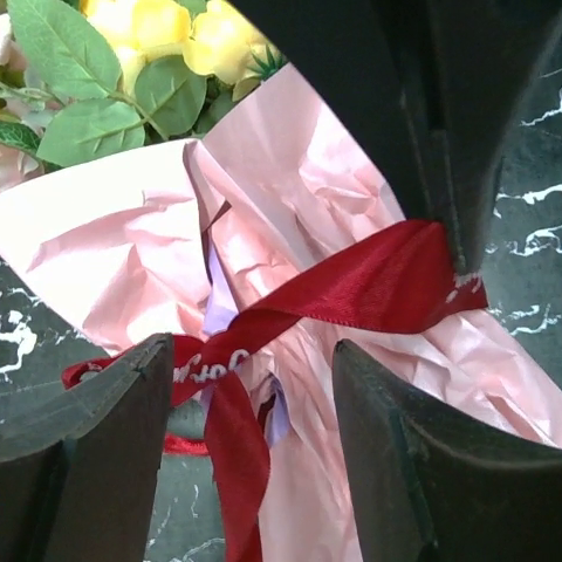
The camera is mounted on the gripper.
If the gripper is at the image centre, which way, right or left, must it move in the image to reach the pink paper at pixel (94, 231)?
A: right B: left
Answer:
B
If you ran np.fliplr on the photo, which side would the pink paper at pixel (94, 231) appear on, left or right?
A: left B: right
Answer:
B
